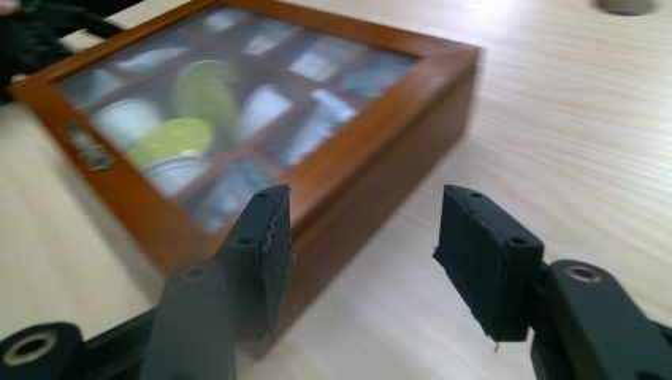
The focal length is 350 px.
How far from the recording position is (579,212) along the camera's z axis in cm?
18.7

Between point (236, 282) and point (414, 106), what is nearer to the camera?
point (236, 282)

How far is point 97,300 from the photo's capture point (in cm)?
19.3

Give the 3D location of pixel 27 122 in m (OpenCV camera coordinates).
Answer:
(-0.304, -0.066, 0.338)

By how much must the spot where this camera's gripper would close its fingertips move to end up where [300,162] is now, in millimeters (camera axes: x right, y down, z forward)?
(-25, -19, 48)

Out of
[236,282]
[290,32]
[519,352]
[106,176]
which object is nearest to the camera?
[236,282]

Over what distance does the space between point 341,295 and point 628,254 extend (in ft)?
0.471

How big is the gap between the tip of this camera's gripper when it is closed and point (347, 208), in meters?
0.049

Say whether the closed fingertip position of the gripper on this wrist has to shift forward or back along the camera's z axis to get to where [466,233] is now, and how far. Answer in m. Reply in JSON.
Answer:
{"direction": "back", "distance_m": 0.027}

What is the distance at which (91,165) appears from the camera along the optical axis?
18.0cm

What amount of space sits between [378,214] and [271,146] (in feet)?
0.223

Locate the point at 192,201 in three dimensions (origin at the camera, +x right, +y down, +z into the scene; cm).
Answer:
(-6.7, 0.6, 16.2)

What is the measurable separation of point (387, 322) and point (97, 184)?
158 millimetres

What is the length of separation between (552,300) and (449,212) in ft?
0.114

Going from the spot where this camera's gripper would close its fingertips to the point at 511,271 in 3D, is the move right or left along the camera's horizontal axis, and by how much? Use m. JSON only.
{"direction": "right", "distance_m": 0.028}

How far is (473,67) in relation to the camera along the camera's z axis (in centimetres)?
20.1

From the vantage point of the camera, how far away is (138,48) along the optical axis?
11.12 inches

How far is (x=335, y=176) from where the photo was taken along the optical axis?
151 millimetres

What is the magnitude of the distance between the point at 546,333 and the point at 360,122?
0.126 meters

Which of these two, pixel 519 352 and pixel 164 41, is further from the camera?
pixel 164 41

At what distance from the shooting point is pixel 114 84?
0.247 meters

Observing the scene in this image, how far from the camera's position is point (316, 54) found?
23.7cm

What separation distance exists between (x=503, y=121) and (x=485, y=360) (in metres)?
0.163

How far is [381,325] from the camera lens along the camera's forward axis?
16.4cm

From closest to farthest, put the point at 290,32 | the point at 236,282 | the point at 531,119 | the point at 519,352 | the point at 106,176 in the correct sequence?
the point at 236,282, the point at 519,352, the point at 106,176, the point at 531,119, the point at 290,32

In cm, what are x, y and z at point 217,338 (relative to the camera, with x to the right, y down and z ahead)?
(-1.8, 2.3, 5.3)

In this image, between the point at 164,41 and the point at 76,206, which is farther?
the point at 164,41
